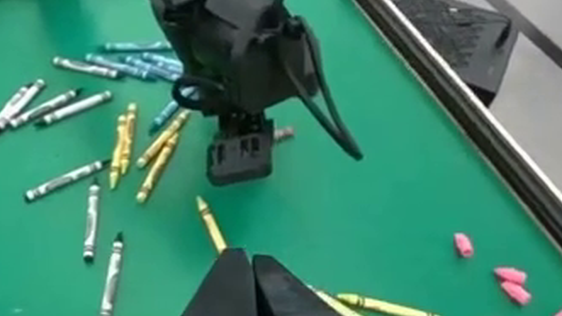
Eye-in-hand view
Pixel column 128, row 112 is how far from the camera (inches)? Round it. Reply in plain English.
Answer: Measured from the camera, pixel column 128, row 112 is 25 inches away.
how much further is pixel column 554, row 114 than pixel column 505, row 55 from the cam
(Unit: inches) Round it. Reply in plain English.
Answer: The depth gap between pixel column 505, row 55 and the farther pixel column 554, row 114 is 31 inches.
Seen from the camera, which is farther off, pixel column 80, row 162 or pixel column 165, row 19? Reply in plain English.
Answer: From the camera's viewpoint, the farther of pixel column 80, row 162 and pixel column 165, row 19 is pixel column 80, row 162.
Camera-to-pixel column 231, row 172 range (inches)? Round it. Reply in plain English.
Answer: The range from the camera to pixel column 231, row 172 is 19 inches.
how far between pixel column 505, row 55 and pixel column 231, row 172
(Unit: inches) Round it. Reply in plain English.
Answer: Between pixel column 505, row 55 and pixel column 231, row 172, the distance is 38 inches.
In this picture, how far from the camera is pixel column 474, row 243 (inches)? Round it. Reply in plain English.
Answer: Pixel column 474, row 243 has a depth from the camera of 23 inches.
